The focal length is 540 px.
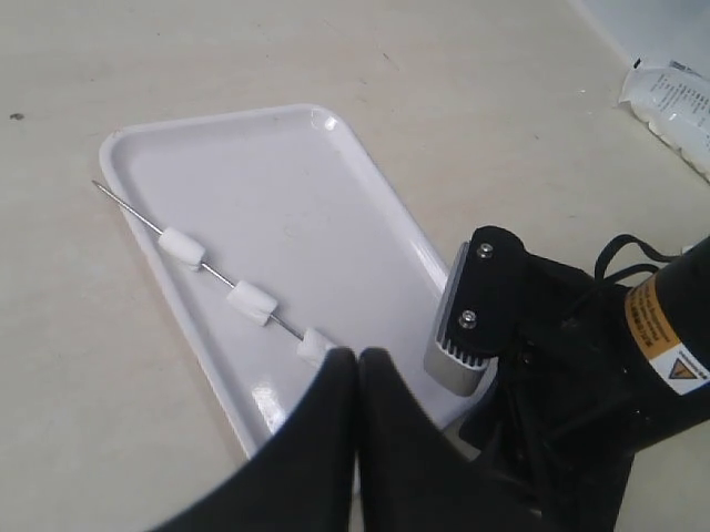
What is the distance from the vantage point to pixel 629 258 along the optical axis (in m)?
0.536

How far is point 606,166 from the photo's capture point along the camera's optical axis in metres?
0.622

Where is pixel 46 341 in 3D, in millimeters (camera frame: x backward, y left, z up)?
(-278, 155, -51)

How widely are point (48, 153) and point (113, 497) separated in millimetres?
206

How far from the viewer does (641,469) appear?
1.304ft

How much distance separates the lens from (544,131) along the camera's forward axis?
0.610 meters

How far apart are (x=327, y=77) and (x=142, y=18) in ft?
0.524

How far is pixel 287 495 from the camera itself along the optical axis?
6.5 centimetres

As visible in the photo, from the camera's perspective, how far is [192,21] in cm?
46.5

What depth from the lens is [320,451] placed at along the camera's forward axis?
77 millimetres

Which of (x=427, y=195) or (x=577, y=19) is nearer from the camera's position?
(x=427, y=195)

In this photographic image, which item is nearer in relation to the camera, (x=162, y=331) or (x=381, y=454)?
(x=381, y=454)

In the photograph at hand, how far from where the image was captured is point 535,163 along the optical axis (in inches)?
22.27

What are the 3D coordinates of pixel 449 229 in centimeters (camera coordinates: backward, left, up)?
(-45.4, -8.0, 0.9)

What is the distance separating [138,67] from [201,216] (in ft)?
0.457

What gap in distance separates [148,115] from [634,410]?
34.4 centimetres

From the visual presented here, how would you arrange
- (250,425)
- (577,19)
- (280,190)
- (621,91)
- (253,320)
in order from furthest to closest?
(577,19)
(621,91)
(280,190)
(253,320)
(250,425)

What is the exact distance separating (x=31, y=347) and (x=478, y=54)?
55.4cm

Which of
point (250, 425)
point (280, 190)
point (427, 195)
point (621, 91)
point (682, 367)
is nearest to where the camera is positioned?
point (682, 367)

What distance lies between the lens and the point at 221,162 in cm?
39.0

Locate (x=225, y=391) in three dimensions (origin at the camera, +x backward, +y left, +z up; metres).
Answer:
(-0.291, 0.068, -0.080)

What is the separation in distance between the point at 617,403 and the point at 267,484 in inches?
6.96

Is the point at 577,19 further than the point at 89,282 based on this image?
Yes
